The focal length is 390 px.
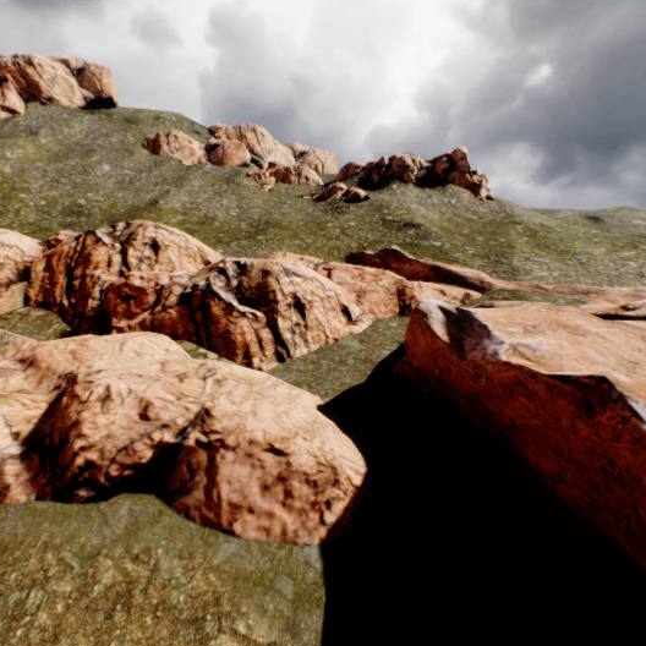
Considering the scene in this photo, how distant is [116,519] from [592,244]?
2273 inches

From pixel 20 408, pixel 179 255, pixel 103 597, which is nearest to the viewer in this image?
pixel 103 597

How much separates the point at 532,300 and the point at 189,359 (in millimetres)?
27782

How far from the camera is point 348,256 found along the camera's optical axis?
48.4m

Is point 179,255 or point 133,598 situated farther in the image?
point 179,255

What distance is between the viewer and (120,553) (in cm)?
1372

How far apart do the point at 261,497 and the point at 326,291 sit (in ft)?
60.4

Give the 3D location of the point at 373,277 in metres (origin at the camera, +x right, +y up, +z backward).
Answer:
(4.55, 4.10, -35.79)

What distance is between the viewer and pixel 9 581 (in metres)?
12.6

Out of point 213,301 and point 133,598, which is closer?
point 133,598

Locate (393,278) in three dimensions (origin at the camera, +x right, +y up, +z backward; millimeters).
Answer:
(6270, 3958, -35546)

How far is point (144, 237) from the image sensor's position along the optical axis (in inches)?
1431

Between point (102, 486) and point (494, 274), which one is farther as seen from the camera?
point (494, 274)

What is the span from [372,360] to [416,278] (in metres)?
15.5

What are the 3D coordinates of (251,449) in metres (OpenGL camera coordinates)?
(-3.02, -5.32, -16.11)

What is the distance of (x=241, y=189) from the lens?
76.2m

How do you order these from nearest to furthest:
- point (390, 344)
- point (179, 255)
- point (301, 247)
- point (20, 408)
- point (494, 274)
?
point (20, 408), point (390, 344), point (179, 255), point (494, 274), point (301, 247)

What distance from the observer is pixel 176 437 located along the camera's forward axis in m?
16.3

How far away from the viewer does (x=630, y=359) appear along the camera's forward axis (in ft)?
51.2

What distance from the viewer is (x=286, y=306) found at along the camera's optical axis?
2801cm

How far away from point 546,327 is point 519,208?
61571 millimetres

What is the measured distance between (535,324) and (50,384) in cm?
2422

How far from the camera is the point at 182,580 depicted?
13.0 m
